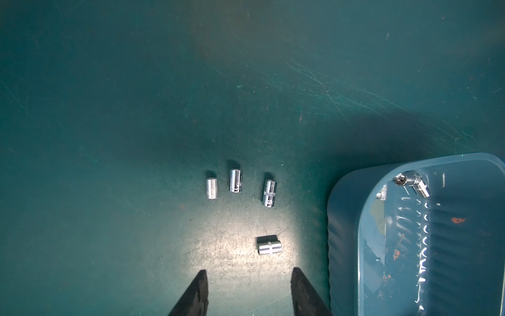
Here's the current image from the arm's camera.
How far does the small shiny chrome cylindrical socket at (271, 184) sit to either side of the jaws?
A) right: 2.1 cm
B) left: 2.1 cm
A
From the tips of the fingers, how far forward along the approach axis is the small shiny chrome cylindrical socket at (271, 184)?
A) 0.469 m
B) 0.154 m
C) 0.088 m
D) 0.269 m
C
